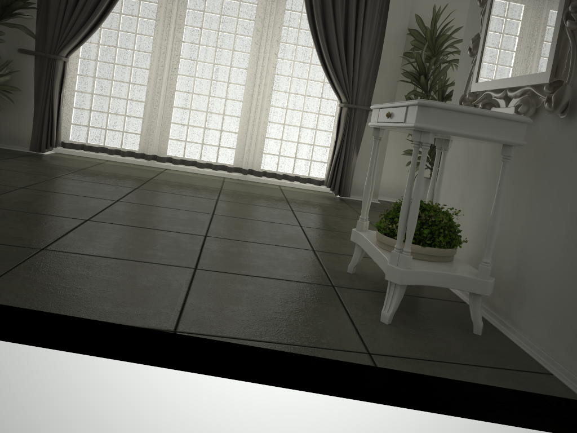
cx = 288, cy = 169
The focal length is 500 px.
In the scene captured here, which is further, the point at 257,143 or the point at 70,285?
the point at 257,143

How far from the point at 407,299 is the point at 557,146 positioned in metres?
0.85

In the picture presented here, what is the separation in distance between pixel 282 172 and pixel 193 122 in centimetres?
102

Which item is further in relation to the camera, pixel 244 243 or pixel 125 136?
pixel 125 136

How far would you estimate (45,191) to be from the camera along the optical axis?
123 inches

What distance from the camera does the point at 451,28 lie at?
5156 mm

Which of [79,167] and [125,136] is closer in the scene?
[79,167]

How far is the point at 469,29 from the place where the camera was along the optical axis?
265 centimetres

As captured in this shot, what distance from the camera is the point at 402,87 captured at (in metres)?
5.44

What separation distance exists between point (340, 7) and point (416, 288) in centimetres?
321

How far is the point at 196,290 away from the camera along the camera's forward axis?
1.81m

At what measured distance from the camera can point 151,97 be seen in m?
4.89

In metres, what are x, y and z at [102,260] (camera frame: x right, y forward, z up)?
(-0.74, 1.98, -0.36)

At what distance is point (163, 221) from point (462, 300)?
1.62 metres

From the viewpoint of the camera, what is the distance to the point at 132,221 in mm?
2711

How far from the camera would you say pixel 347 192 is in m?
4.98

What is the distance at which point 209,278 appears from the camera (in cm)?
197

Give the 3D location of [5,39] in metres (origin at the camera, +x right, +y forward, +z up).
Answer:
(-2.70, 4.75, 1.24)

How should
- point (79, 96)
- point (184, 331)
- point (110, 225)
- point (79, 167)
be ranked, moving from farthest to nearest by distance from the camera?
1. point (79, 96)
2. point (79, 167)
3. point (110, 225)
4. point (184, 331)

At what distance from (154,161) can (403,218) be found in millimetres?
3908

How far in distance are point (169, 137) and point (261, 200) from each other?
53.5 inches

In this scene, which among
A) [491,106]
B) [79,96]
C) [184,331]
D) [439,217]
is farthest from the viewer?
[79,96]

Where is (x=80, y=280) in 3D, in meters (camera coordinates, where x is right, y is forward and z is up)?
(-0.72, 1.73, -0.39)
